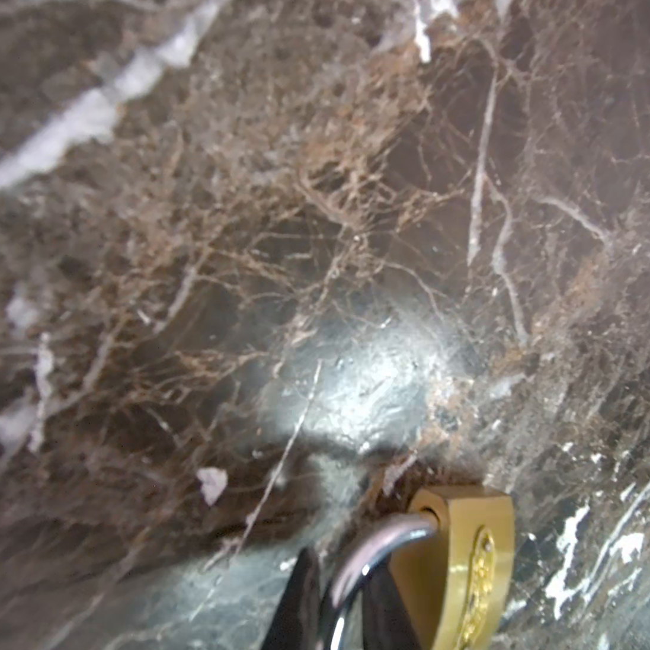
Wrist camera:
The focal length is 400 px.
Distance from the claw tips to the brass padlock at (454, 569) is estimated at 3 centimeters.
